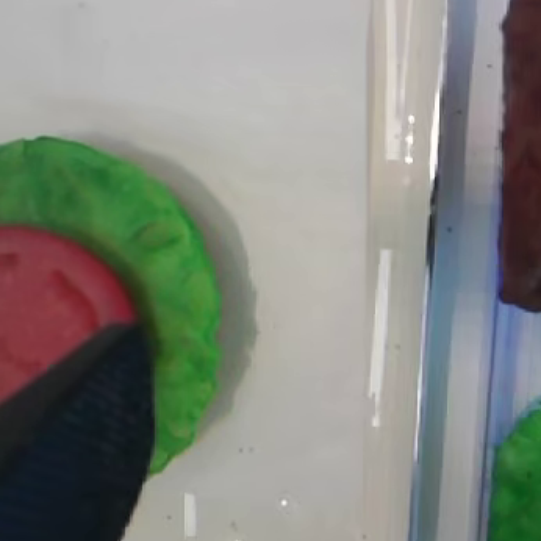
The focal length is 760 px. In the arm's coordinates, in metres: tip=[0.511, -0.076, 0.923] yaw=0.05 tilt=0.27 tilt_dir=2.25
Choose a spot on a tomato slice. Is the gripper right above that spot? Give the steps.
Tomato slice: at (8, 300)
Spot straight below the gripper: (416, 226)
Offset right in the picture ~ -0.129 m
Offset up in the picture ~ -0.024 m
Picture right, in the arm's axes = (cos(yaw), sin(yaw)) = (cos(0.05), sin(0.05)) = (0.999, 0.050)
Picture up, in the arm's axes = (-sin(yaw), cos(yaw)) = (-0.050, 0.999)
Move = offset right * picture right + offset up * picture up = -0.129 * (0.999, 0.050) + (-0.024) * (-0.050, 0.999) = (-0.128, -0.030) m
New position = tip + move = (0.511, -0.076) + (-0.128, -0.030) = (0.383, -0.106) m
Length of the move = sqrt((-0.128)**2 + (-0.030)**2) = 0.131 m
Lined up (within 0.02 m)? 0.131 >= 0.02, so no
